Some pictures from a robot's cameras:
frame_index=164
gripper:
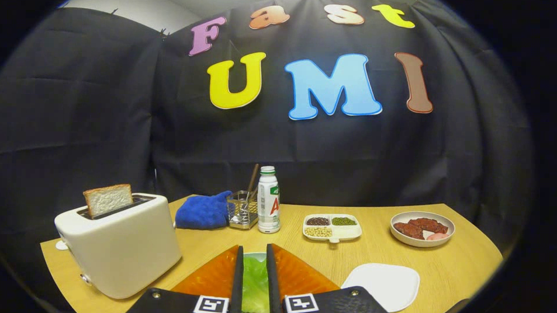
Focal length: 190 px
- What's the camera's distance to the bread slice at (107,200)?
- Maybe 22.2 cm.
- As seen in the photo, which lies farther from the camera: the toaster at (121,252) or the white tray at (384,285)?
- Looks like the white tray.
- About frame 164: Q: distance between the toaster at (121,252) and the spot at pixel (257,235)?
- Somewhere around 35.5 cm.
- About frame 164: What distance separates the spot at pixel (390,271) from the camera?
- The depth is 23.9 cm.
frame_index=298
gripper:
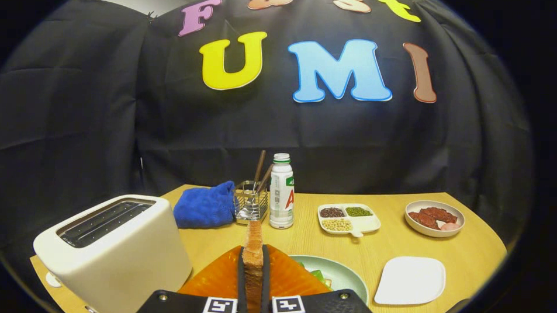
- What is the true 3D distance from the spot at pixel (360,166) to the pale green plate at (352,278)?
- 48.8 cm or so.
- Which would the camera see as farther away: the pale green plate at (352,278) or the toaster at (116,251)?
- the pale green plate
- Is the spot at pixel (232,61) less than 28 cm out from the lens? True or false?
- False.
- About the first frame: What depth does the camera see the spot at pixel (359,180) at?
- That's 65.5 cm.
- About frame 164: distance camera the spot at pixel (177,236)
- I'd say 42.1 cm.
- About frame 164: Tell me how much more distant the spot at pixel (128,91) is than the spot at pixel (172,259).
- That's about 54.3 cm.
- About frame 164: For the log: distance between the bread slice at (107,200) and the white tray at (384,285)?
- About 50.5 cm.
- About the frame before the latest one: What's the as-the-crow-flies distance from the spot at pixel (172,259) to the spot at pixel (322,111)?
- 69.4 cm
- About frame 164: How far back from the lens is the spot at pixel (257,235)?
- 47.1 cm.
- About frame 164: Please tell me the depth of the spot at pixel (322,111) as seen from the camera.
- 68.6 cm, roughly.
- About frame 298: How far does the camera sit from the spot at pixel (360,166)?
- Maybe 63.8 cm.
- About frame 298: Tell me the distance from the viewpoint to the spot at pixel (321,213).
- About 49.4 cm.
